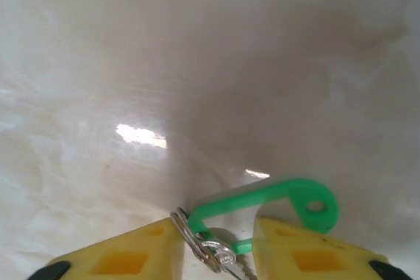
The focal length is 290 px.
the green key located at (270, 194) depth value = 0.087 m
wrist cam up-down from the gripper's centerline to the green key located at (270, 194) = 0.015 m up
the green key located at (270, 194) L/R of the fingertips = Right
